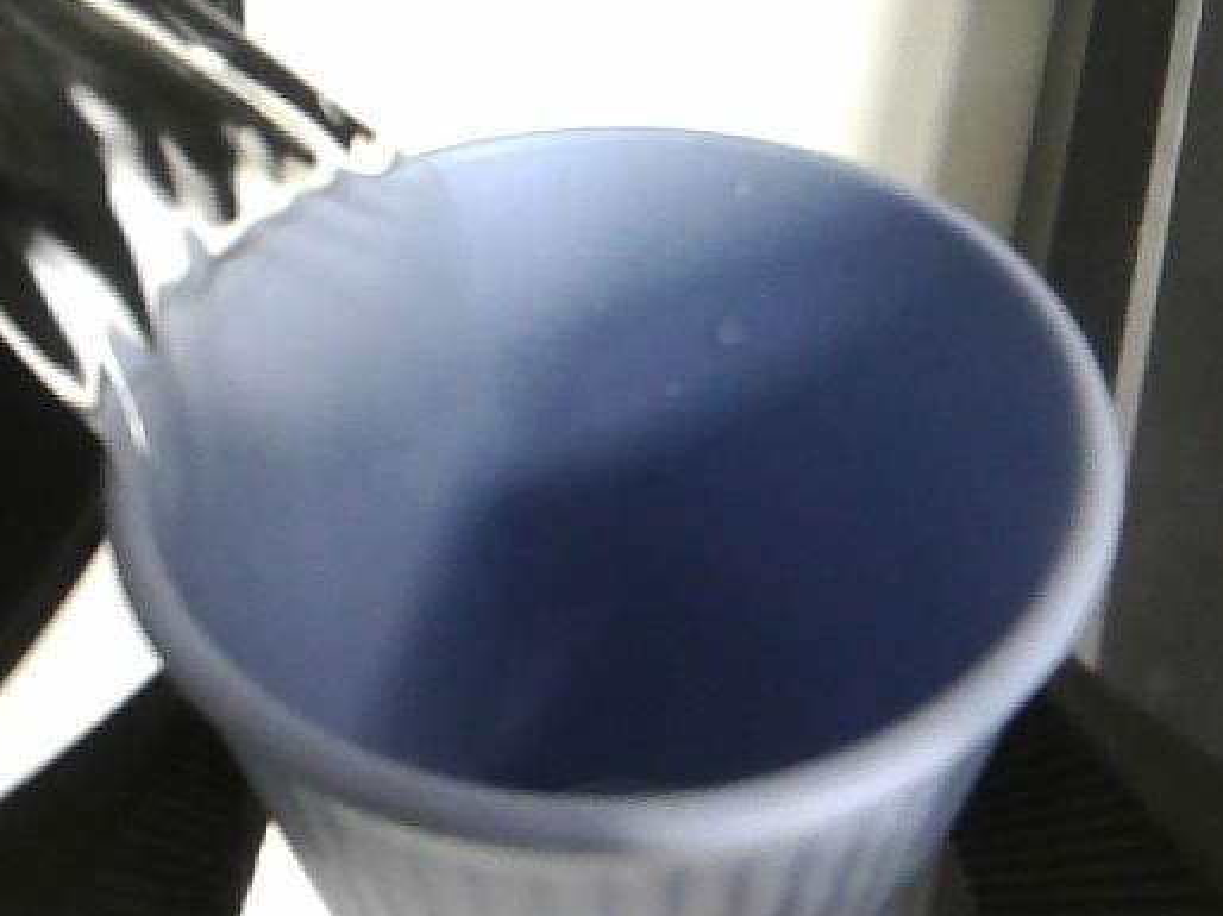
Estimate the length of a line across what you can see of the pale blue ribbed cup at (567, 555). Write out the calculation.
Physical span: about 6.9 cm
Edge pixels: (117, 555), (1114, 555)
Span in the image = 1114 - 117 = 997 px
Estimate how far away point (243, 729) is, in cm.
7.2
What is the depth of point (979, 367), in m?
0.10
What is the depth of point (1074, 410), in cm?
9.1
